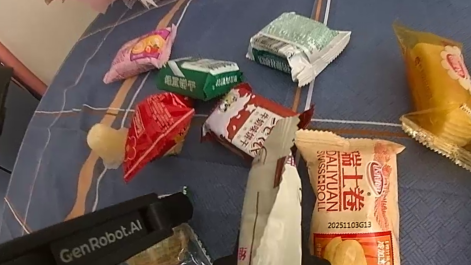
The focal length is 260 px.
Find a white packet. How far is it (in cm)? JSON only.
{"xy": [269, 240], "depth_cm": 8.4}
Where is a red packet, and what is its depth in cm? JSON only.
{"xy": [160, 120], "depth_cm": 16.7}
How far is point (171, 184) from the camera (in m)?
0.198
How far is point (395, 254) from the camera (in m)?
0.117
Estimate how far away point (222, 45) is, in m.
0.245
